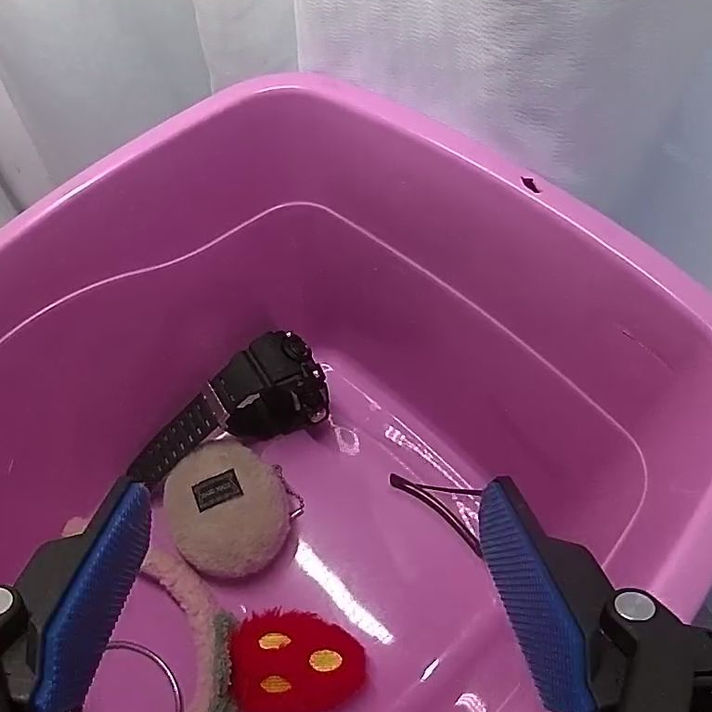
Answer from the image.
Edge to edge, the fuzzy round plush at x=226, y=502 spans 2.8 inches.
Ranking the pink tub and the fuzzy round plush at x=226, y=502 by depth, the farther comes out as the fuzzy round plush.
